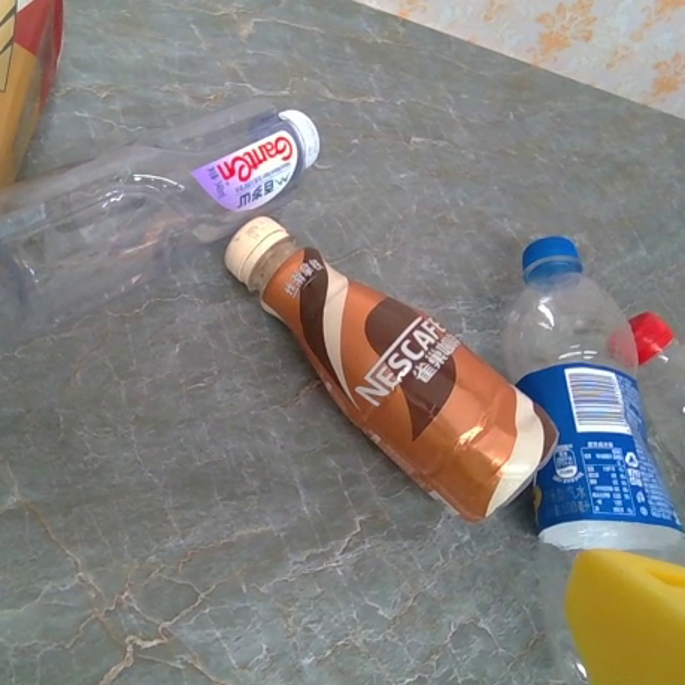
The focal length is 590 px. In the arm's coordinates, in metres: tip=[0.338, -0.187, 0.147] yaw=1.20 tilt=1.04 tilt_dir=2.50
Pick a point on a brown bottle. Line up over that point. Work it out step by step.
Brown bottle: pixel (445, 417)
Where the gripper would land: (123, 644)
Offset right in the picture ≈ 0.105 m
Offset up in the picture ≈ 0.078 m
Picture right, in the arm's axes = (cos(yaw), sin(yaw)) = (cos(1.20), sin(1.20)) = (0.362, 0.932)
Picture up, in the arm's axes = (-sin(yaw), cos(yaw)) = (-0.932, 0.362)
Move = offset right × picture right + offset up × picture up = 0.105 × (0.362, 0.932) + 0.078 × (-0.932, 0.362) = (-0.035, 0.126) m
Goal = tip + move = (0.338, -0.187) + (-0.035, 0.126) = (0.303, -0.061) m
Length of the move = √((-0.035)² + 0.126²) = 0.131 m
Already lined up (within 0.02 m)? 0.131 ≥ 0.02, so no
